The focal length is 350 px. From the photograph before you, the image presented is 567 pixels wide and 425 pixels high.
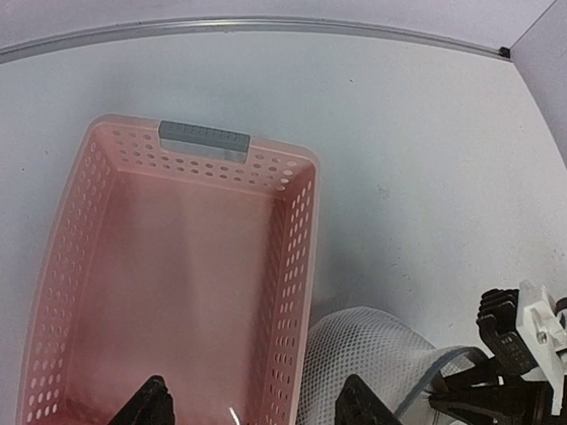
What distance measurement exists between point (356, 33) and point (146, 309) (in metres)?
0.509

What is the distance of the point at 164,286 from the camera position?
12.26 inches

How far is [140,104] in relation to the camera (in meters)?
0.375

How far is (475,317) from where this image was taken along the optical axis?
37.5cm

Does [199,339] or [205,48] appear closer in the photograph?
[199,339]

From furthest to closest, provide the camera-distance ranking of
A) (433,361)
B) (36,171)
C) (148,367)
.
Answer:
(36,171)
(148,367)
(433,361)

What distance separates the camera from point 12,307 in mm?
265

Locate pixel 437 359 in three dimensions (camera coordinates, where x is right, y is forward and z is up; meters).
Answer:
(0.108, 0.209, -0.100)

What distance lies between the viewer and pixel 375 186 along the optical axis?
1.323 ft

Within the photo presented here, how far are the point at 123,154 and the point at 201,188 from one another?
0.291 ft

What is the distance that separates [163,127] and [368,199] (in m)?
0.239

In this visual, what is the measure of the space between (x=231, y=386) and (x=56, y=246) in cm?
19.9

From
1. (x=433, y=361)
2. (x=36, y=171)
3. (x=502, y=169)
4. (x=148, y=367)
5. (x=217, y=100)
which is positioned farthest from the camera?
(x=502, y=169)

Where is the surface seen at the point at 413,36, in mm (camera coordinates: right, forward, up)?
(246, 561, 327)

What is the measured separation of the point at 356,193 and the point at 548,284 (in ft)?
1.166

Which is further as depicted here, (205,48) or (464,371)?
(205,48)

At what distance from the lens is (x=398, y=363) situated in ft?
0.737

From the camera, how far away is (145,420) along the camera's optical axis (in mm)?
68

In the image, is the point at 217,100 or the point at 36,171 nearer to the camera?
the point at 36,171

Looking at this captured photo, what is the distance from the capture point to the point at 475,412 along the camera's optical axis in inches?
8.05

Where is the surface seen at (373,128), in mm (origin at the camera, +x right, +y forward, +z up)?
(119, 435, 110)

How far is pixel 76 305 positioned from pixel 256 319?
174 millimetres

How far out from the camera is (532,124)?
549 millimetres
